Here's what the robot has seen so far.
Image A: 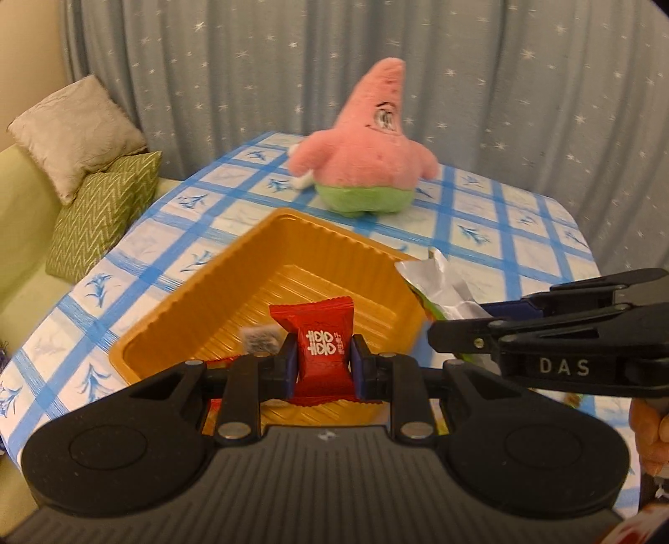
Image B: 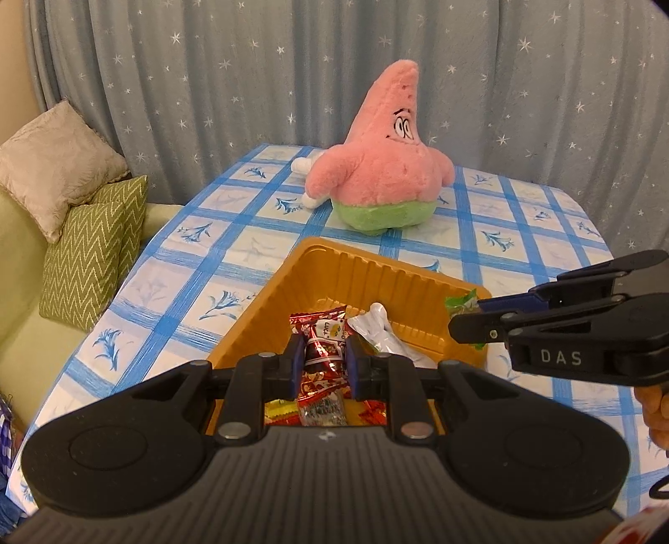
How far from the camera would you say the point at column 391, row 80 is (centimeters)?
35.5

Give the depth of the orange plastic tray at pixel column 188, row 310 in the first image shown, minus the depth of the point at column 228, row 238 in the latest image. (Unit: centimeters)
-16.6

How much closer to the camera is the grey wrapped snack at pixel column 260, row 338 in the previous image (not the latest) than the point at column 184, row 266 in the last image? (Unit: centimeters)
11.6

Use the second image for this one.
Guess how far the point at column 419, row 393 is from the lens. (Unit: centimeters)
7.5

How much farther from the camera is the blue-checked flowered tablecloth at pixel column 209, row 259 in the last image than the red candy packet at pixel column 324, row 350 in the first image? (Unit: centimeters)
27.8

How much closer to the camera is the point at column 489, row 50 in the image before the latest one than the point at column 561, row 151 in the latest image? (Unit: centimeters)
10.1

